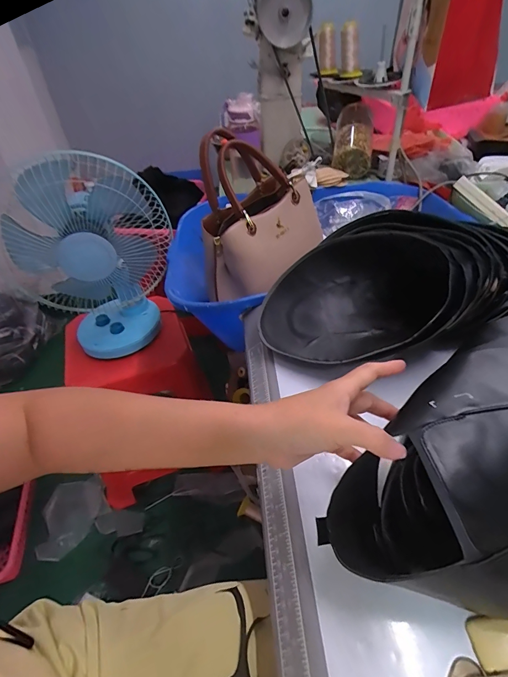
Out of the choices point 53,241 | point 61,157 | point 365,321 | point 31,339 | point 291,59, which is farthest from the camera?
point 31,339

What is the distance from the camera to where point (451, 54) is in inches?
27.91

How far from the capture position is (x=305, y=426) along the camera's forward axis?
0.257 metres

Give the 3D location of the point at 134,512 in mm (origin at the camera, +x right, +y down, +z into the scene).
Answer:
(-361, 525, 1087)

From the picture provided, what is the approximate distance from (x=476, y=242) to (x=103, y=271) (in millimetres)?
631

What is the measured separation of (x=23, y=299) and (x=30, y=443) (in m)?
1.413

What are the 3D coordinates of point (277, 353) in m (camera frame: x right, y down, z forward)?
(0.031, 0.020, 0.473)

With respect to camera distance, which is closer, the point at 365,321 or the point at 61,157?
the point at 365,321

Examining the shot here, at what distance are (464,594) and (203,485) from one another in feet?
3.246

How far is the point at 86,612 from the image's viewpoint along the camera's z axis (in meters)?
0.387

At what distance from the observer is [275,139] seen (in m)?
0.994

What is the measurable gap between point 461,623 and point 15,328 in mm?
1708

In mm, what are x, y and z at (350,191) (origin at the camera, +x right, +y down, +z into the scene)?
(242, -367, 899)

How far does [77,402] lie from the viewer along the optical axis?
12.48 inches

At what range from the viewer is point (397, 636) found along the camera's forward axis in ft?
0.888

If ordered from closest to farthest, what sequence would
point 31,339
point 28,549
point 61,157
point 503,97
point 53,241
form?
point 61,157 < point 53,241 < point 28,549 < point 503,97 < point 31,339

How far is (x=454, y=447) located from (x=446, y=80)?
0.837m

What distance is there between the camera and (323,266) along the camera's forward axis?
0.495 meters

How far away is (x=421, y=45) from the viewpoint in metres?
0.741

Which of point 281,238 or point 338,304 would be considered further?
point 281,238

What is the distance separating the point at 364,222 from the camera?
496 millimetres

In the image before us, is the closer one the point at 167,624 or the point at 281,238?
the point at 167,624

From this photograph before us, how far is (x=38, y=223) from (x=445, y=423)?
72.8 centimetres
